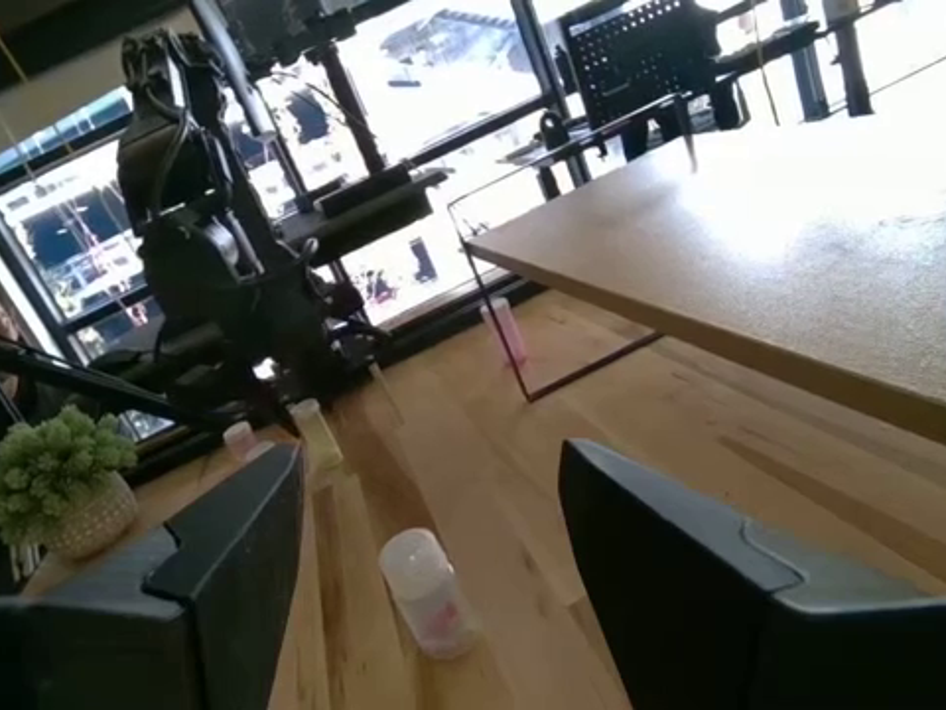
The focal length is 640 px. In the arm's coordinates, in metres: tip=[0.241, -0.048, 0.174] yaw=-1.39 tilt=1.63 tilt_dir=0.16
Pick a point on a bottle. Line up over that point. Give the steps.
Bottle: at (418, 572)
Where the gripper would land: below the image
Gap right in the image ≈ -0.051 m
Gap up in the image ≈ 0.172 m
Image right, in the arm's axes = (cos(yaw), sin(yaw)) = (cos(-1.39), sin(-1.39)) = (0.180, -0.984)
Image up, in the arm's axes = (-sin(yaw), cos(yaw)) = (0.984, 0.180)
Move = gap right × image right + gap up × image up = -0.051 × (0.180, -0.984) + 0.172 × (0.984, 0.180) = (0.160, 0.081) m
New position = tip + move = (0.241, -0.048) + (0.160, 0.081) = (0.401, 0.033) m
Distance to move = √(0.160² + 0.081²) = 0.179 m
Already lined up (within 0.02 m)? 0.179 ≥ 0.02, so no
